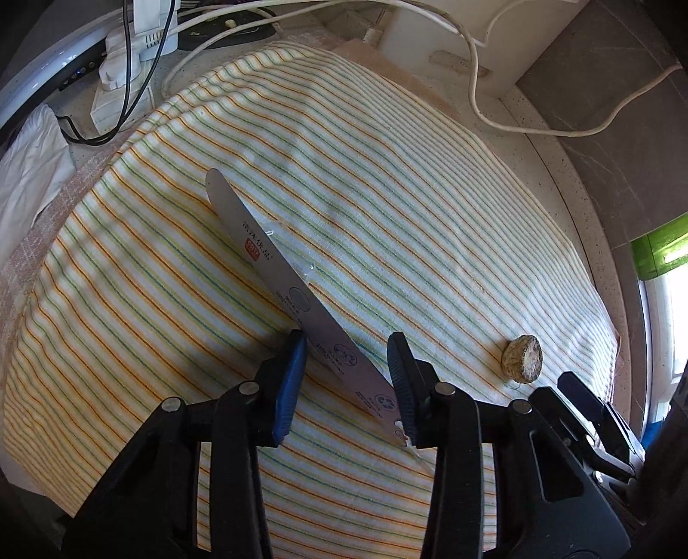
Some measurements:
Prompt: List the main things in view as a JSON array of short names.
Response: ["striped cloth", "long flat grey strip with printing", "small round cork-like piece", "black gripper fingers", "white cables", "black cables", "white plug"]

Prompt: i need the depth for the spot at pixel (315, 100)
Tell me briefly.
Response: It's about 7 inches away.

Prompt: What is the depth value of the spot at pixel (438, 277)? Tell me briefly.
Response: 6 inches or so.

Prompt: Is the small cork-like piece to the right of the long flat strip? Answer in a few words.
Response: Yes, it's to the right.

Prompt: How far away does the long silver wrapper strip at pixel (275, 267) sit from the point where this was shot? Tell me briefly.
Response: Estimated at 4 inches.

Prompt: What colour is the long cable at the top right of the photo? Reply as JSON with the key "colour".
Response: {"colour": "white"}

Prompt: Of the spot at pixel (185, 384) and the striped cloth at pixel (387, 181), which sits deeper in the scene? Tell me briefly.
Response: It's the striped cloth at pixel (387, 181).

